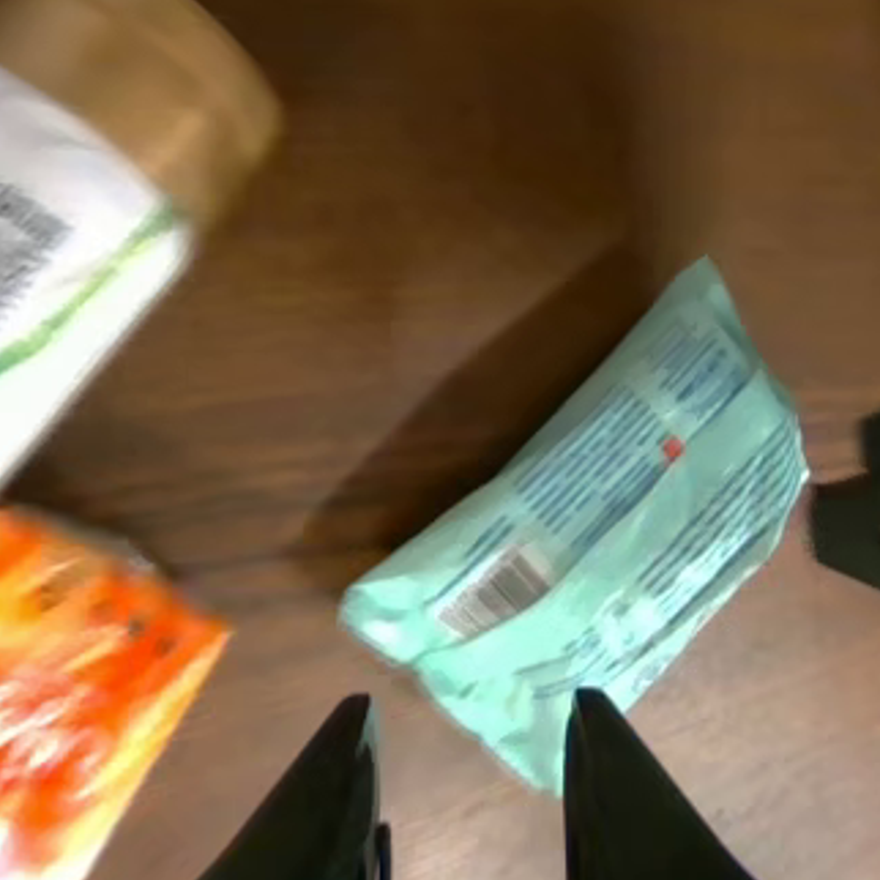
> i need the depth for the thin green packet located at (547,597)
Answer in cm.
about 21.2 cm
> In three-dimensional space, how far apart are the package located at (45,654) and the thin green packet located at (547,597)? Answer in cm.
about 10.8 cm
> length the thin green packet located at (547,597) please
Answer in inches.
about 4.8 in
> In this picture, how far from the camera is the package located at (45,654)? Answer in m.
about 0.159 m
